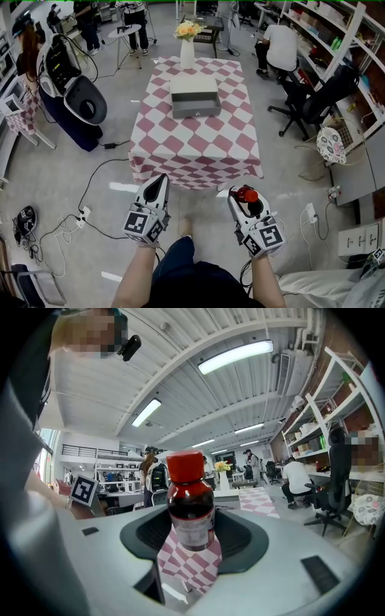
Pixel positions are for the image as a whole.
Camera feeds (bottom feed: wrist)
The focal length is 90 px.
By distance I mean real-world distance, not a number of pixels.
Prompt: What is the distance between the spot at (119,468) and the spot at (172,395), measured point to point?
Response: 9.3 ft

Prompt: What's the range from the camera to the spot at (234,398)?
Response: 7.3 ft

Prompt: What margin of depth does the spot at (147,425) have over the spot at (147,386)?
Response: 3.4 ft

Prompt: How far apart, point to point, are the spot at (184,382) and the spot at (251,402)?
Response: 6.6 ft

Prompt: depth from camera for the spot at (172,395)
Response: 6.5 ft

